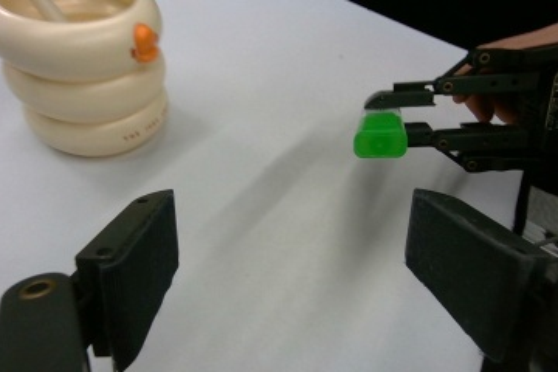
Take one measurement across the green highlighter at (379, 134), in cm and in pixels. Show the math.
Physical size: about 2.4 cm
Edge pixels: (355, 134), (405, 134)
Size in the image = 405 - 355 = 50 px
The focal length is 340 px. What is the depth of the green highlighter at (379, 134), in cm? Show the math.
Distance from the camera = focal length * physical size / size in the image = 340 * 2.4 / 50 = 16.3 cm
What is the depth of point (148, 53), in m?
0.204
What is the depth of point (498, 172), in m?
0.314
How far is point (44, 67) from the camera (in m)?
0.187
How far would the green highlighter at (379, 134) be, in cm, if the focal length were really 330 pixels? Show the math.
Distance from the camera = focal length * physical size / size in the image = 330 * 2.4 / 50 = 15.8 cm
